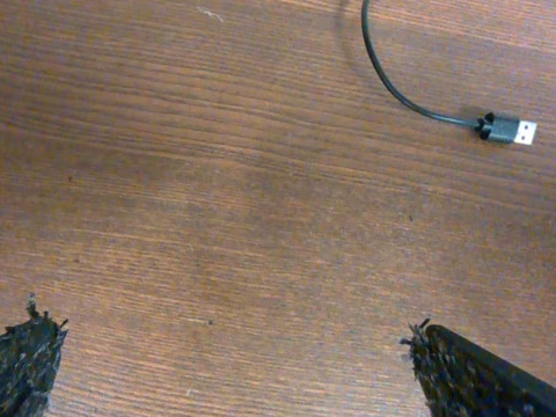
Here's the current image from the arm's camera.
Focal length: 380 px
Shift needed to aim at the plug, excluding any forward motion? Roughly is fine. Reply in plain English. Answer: Shift it 142 mm to the right and 21 mm up.
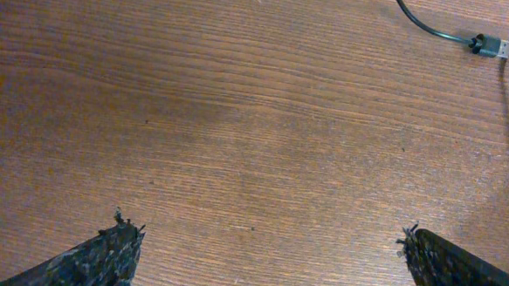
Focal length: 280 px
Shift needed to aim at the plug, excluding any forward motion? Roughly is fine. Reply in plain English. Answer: Shift it 161 mm to the right and 44 mm up.
